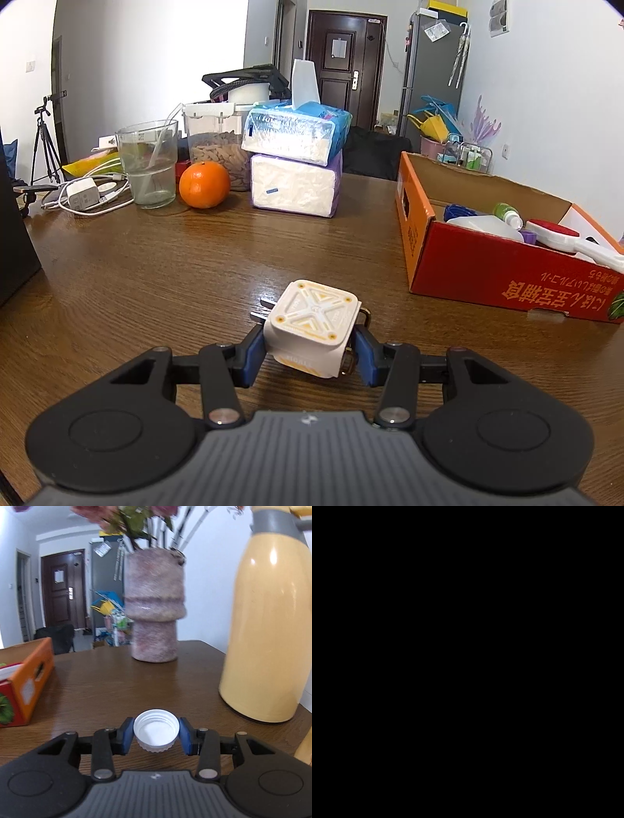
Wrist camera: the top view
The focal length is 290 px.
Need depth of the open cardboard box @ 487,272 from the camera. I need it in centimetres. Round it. About 20cm.
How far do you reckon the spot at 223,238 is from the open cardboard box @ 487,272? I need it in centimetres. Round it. About 25cm.
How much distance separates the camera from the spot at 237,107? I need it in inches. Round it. About 12in.
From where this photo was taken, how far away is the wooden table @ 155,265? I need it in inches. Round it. About 10in.
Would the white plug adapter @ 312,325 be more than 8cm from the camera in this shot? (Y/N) Y.
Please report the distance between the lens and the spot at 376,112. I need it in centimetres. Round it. About 396cm.
